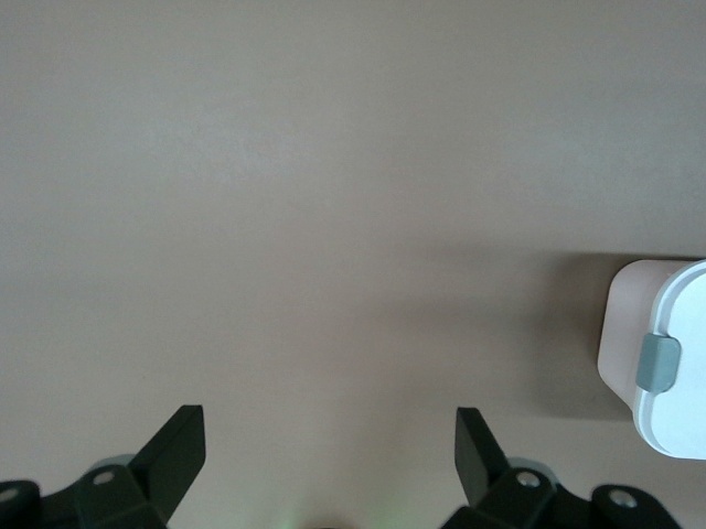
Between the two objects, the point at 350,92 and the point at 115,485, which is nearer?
the point at 115,485

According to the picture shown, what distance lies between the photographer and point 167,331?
0.630 m

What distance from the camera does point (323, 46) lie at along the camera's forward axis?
0.556 meters

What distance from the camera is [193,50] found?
55.7cm

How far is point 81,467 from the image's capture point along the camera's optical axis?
67.4 cm

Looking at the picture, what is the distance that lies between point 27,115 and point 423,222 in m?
0.557

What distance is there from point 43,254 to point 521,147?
2.263ft

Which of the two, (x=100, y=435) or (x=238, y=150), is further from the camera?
(x=100, y=435)

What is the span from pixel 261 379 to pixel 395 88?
0.457m

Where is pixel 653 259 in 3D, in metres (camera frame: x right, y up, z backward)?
(0.425, 0.014, -0.607)

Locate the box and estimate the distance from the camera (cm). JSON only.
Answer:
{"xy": [624, 330], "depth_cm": 54.2}

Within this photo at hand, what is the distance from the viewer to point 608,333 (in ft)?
1.953

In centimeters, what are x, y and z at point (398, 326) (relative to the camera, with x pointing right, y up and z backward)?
(6.2, -8.4, -62.7)

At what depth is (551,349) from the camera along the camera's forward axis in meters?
0.633

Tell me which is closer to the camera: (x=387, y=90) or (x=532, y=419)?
(x=387, y=90)

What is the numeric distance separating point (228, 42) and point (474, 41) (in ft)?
1.054

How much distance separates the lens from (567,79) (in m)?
0.562

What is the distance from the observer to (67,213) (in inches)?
23.53
